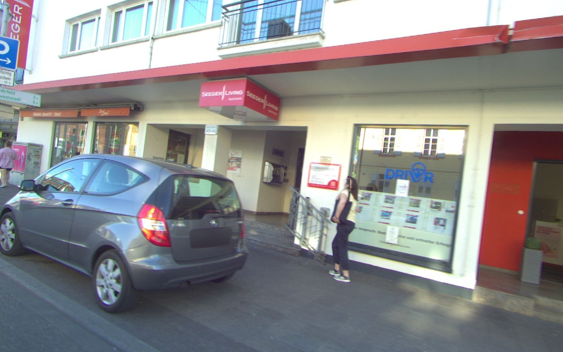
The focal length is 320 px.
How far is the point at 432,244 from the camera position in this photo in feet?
18.0

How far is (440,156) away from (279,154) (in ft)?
17.1

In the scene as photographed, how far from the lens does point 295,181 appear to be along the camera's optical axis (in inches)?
438

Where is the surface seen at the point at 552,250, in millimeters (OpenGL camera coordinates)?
(7670, -2029, -8690)

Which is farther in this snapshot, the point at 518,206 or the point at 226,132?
the point at 226,132

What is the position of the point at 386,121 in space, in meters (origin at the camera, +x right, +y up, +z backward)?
(1.98, 0.99, -5.96)

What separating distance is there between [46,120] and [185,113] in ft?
27.3

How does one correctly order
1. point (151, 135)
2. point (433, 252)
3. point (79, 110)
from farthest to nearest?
1. point (79, 110)
2. point (151, 135)
3. point (433, 252)

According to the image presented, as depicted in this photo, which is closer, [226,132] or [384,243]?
[384,243]

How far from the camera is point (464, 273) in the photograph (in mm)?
5076

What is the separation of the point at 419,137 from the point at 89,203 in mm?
10273

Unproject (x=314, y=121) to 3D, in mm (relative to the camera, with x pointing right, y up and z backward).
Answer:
(698, 1100, -6716)

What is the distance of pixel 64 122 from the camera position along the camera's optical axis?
12604 mm

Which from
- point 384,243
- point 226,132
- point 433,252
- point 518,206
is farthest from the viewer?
point 226,132

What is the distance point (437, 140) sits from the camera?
33.5ft

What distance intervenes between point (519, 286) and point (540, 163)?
2506 mm

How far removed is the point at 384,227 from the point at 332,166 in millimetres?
1554

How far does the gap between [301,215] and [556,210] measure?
36.8 ft

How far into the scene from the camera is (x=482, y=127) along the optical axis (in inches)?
202

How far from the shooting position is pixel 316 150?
6676 millimetres

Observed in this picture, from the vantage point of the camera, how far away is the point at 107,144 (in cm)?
1098

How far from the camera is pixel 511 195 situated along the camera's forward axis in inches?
253

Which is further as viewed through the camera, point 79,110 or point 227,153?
point 79,110
